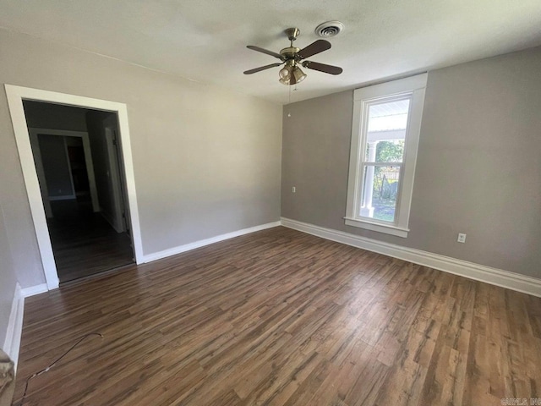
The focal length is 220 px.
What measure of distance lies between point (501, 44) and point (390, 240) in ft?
8.34

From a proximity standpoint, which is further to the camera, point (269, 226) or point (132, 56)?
point (269, 226)

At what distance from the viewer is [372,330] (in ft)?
6.19

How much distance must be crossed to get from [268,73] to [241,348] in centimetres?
311

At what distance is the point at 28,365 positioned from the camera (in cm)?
154

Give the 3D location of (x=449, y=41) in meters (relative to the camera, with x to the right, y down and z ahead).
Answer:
(1.76, -1.59, 2.13)

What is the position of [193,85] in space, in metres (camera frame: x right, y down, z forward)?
(-1.14, -1.76, 3.24)

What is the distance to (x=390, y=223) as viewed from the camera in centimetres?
341

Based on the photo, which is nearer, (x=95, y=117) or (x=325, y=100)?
(x=325, y=100)

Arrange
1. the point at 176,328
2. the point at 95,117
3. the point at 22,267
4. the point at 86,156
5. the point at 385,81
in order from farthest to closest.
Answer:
the point at 86,156 > the point at 95,117 > the point at 385,81 > the point at 22,267 > the point at 176,328

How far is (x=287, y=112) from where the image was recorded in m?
4.52

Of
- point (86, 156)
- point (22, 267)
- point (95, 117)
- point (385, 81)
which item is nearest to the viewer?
point (22, 267)

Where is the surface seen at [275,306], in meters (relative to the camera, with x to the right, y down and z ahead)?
(0.06, 1.05, 2.19)

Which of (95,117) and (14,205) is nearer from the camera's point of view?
(14,205)

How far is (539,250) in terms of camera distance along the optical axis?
2342 millimetres

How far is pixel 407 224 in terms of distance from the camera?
3201 mm

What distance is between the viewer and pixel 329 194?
4086 millimetres

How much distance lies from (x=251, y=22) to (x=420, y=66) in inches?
86.5

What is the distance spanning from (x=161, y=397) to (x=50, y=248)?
2.18 meters

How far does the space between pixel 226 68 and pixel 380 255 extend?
11.5ft

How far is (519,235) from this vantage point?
8.00ft

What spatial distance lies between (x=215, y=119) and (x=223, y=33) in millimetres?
1635

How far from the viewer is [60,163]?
7574mm
